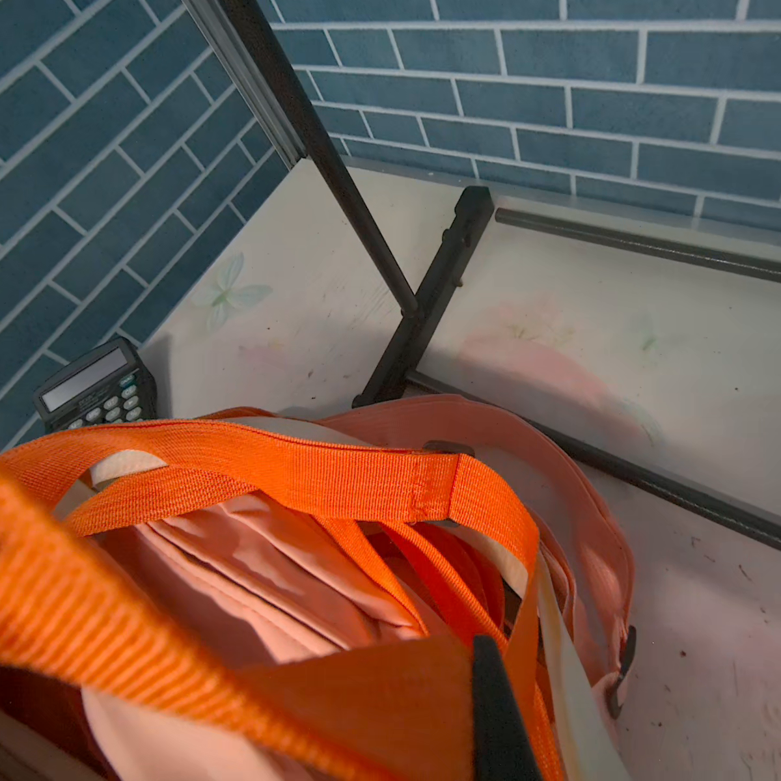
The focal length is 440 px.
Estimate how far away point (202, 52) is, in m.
0.524
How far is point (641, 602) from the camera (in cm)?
27.5
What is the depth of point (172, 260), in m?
0.573
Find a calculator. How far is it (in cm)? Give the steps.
Location: (101, 388)
Edge pixels: (35, 394), (152, 375)
Size in the image = √((152 - 35)² + (394 - 375)²) = 119 px
Real size ≈ 12.3 cm
Distance = focal length · real size / size in the image = 440 · 12.3 / 119 = 45.5 cm
